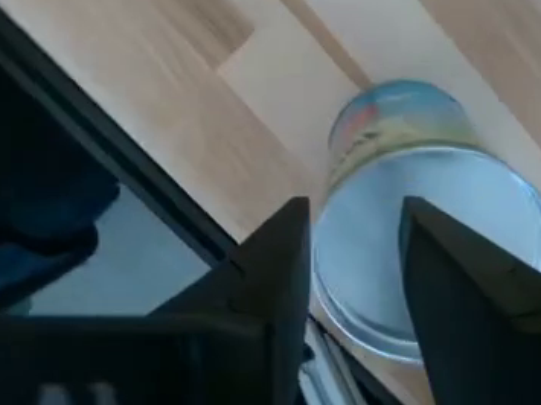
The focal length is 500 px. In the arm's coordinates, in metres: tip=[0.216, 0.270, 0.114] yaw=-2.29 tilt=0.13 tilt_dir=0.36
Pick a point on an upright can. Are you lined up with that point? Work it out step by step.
Upright can: pixel (486, 206)
Spot straight below the gripper: (357, 189)
Gap right in the image ≈ 0.032 m
Gap up in the image ≈ -0.002 m
Image right, in the arm's axes = (cos(yaw), sin(yaw)) = (cos(-2.29), sin(-2.29)) = (-0.659, -0.752)
Image up, in the arm's axes = (-sin(yaw), cos(yaw)) = (0.752, -0.659)
Move = gap right × image right + gap up × image up = 0.032 × (-0.659, -0.752) + (-0.002) × (0.752, -0.659) = (-0.023, -0.023) m
New position = tip + move = (0.216, 0.270) + (-0.023, -0.023) = (0.193, 0.247) m
Length of the move = √((-0.023)² + (-0.023)²) = 0.033 m
Lined up (within 0.02 m)? 0.033 ≥ 0.02, so no
